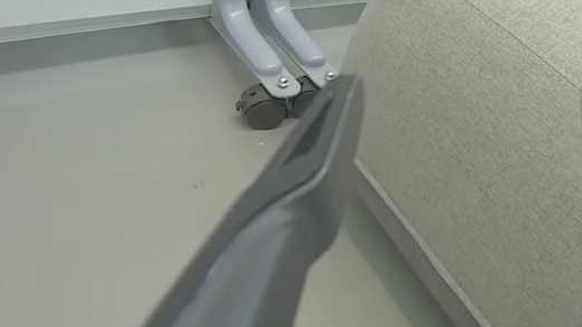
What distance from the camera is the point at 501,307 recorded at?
0.434 meters

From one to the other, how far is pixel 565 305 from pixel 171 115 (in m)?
0.538

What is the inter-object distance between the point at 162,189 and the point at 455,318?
1.142 feet

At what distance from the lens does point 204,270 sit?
0.249ft

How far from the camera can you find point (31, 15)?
2.339 ft

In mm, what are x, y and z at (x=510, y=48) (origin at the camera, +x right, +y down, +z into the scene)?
(167, -86, 396)

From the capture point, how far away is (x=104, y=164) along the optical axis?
691 mm

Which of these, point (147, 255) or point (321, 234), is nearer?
point (321, 234)

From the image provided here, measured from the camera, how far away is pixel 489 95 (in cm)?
40.3

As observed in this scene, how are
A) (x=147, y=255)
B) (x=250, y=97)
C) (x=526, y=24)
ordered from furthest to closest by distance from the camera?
(x=250, y=97) → (x=147, y=255) → (x=526, y=24)

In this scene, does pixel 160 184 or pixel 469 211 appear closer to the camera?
pixel 469 211

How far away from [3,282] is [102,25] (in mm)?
330

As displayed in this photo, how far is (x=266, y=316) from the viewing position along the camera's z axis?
2.91 inches

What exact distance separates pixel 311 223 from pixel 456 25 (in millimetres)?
390

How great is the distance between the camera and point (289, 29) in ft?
2.630

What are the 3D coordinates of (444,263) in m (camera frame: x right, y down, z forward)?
(0.134, 0.091, 0.489)

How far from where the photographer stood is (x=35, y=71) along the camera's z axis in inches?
30.67

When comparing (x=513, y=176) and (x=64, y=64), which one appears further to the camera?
(x=64, y=64)

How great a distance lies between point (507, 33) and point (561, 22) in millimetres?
45

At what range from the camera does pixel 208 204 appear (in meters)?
0.668

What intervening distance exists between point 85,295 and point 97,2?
0.354 metres

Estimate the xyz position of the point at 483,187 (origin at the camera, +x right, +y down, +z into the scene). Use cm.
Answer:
(14.8, 2.2, 41.8)

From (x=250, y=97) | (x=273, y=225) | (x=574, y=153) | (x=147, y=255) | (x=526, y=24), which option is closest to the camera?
(x=273, y=225)
